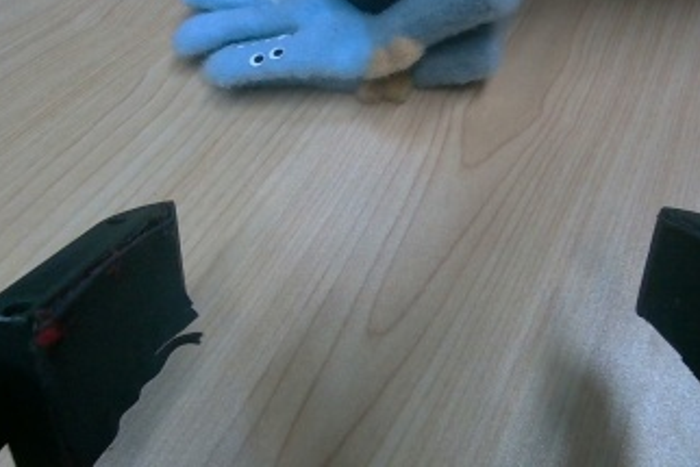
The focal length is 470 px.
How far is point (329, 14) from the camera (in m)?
0.165
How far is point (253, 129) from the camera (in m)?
0.160
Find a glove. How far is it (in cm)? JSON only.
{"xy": [342, 20], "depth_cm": 16.2}
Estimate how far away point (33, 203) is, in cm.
15.1
